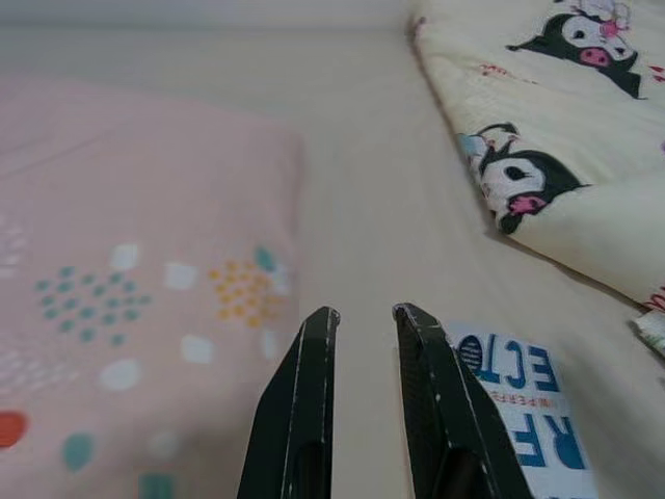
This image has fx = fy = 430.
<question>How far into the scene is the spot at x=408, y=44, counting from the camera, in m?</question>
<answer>0.806 m</answer>
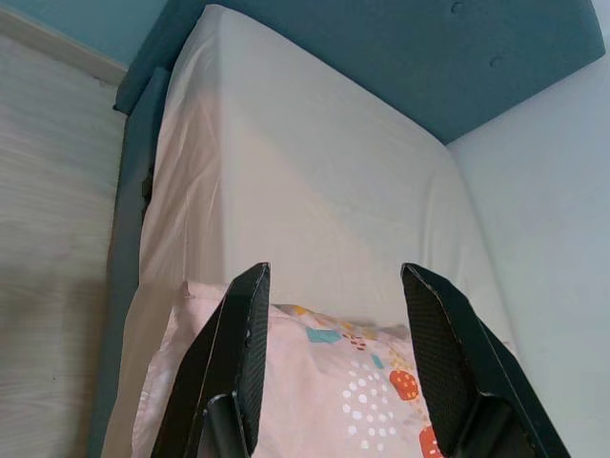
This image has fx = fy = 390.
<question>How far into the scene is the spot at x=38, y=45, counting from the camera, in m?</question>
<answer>0.871 m</answer>
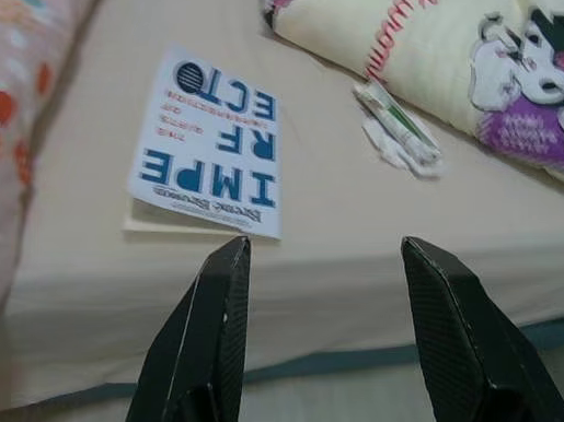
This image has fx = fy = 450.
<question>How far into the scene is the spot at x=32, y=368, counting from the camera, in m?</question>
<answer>0.508 m</answer>
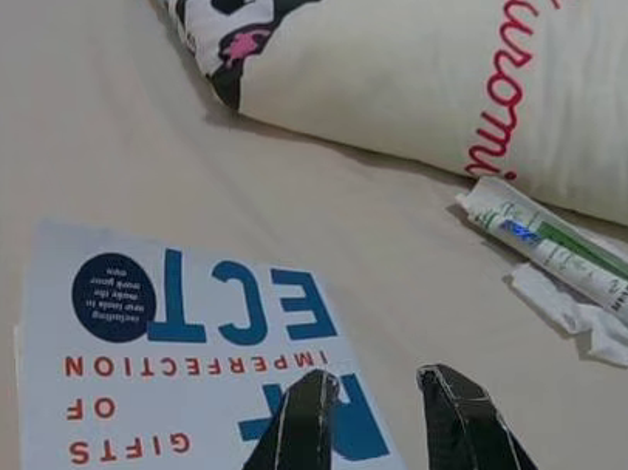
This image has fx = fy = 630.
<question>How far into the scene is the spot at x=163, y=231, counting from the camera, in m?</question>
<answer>0.346 m</answer>
